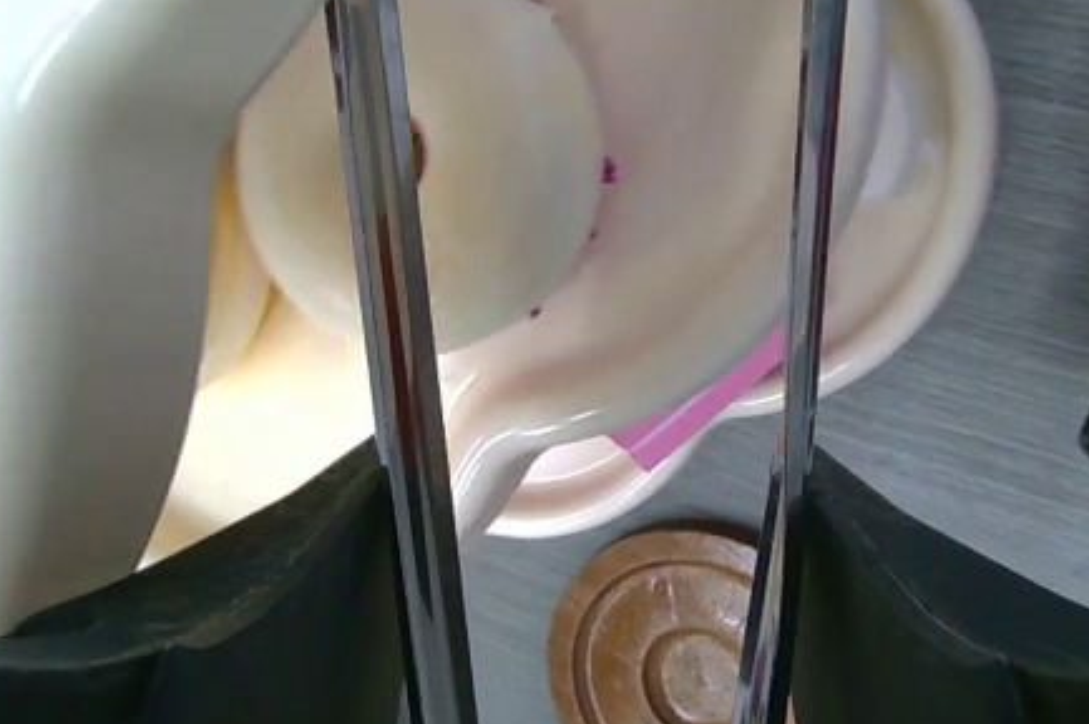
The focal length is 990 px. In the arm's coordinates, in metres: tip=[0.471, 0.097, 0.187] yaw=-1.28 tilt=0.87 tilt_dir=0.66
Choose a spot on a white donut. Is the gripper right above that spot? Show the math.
White donut: at (501, 96)
Going straight down, the gripper lands at: (652, 426)
Gap right in the picture ≈ -0.019 m
Gap up in the picture ≈ 0.055 m
Picture right, in the arm's axes = (cos(yaw), sin(yaw)) = (cos(-1.28), sin(-1.28)) = (0.287, -0.958)
Picture up, in the arm's axes = (-sin(yaw), cos(yaw)) = (0.958, 0.287)
Move = gap right * picture right + gap up * picture up = -0.019 * (0.287, -0.958) + 0.055 * (0.958, 0.287) = (0.047, 0.034) m
Target = tip + move = (0.471, 0.097) + (0.047, 0.034) = (0.518, 0.131) m
Length of the move = sqrt(0.047^2 + 0.034^2) = 0.058 m
Lined up (within 0.02 m)? 0.058 >= 0.02, so no
